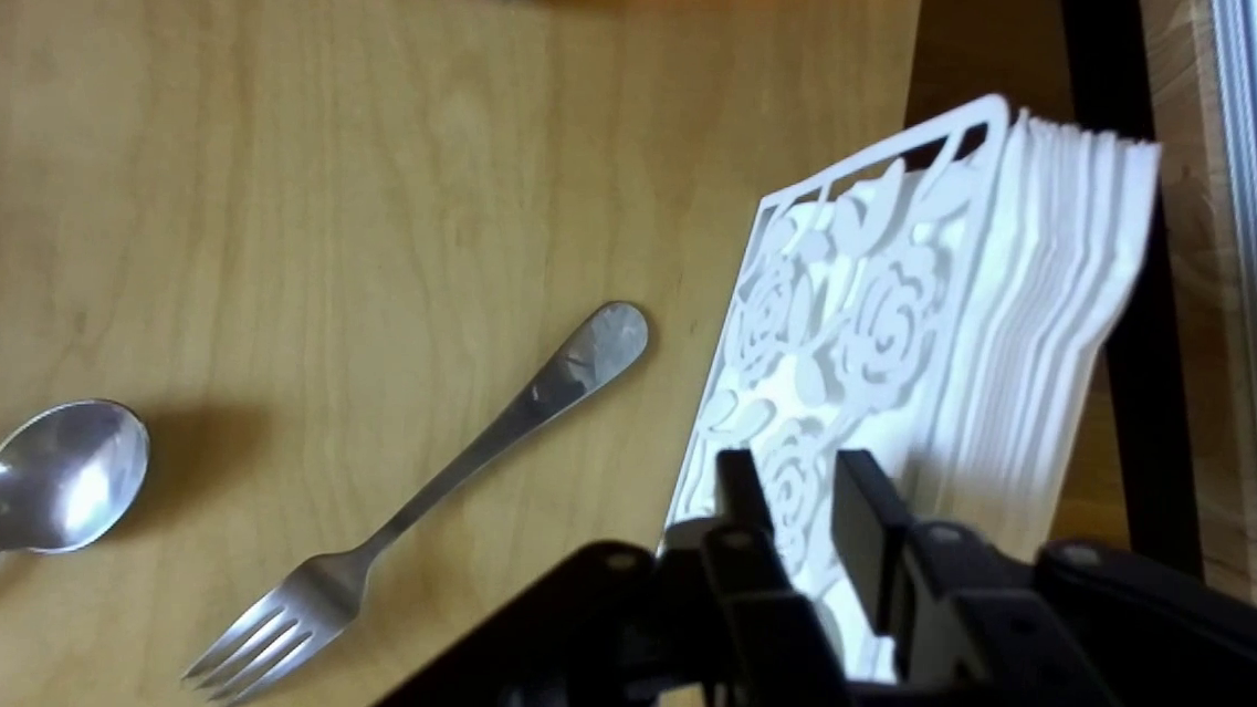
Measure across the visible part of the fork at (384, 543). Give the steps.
Real span: about 21.0 cm
Endpoints: (208, 695), (645, 320)
Span in pixels = sqrt((645 - 208)^2 + (695 - 320)^2) = 576 px
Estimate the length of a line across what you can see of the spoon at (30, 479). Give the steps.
Real span: about 4.2 cm
Endpoints: (13, 431), (58, 553)
Span in pixels = sqrt((58 - 13)^2 + (553 - 431)^2) = 130 px
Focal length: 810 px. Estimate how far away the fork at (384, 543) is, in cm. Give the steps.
Distance = focal length * real span / span in pixels = 810 * 21.0 / 576 = 29.5 cm
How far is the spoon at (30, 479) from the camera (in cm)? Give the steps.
Distance = focal length * real span / span in pixels = 810 * 4.2 / 130 = 26.2 cm
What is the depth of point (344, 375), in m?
0.293
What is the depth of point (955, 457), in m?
0.174
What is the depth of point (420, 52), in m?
0.289
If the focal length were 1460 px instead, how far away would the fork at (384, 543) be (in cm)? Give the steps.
Distance = focal length * real span / span in pixels = 1460 * 21.0 / 576 = 53.2 cm
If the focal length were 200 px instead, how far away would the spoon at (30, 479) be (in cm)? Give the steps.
Distance = focal length * real span / span in pixels = 200 * 4.2 / 130 = 6.5 cm
